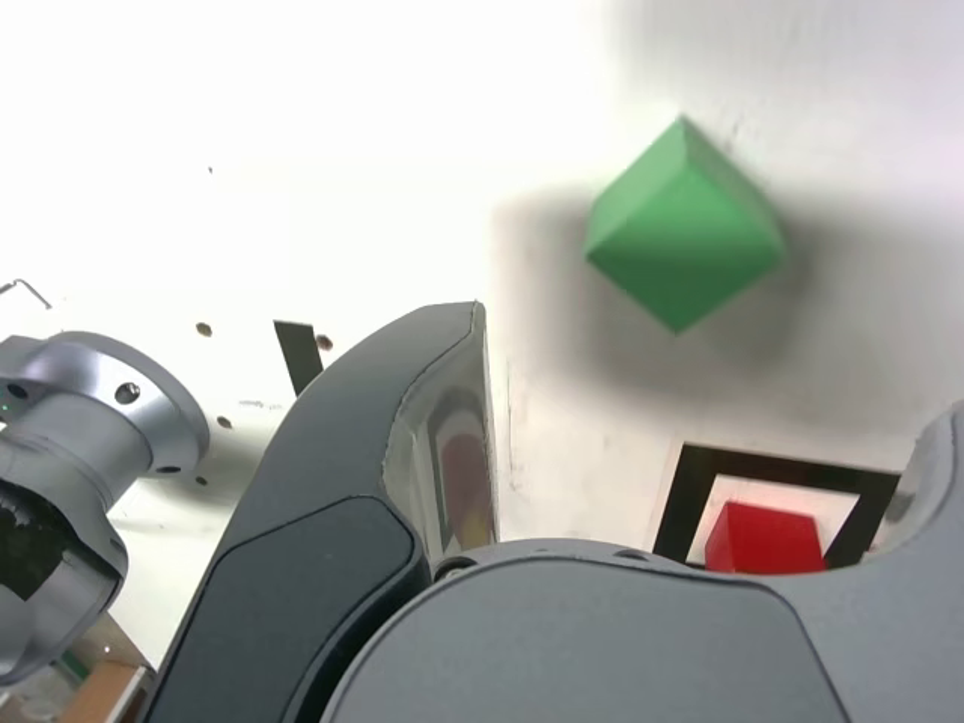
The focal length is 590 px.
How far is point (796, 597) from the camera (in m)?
0.055
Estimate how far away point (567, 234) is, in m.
0.213
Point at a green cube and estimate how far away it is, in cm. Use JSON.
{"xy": [686, 226], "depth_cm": 16.0}
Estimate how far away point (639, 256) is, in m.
0.169
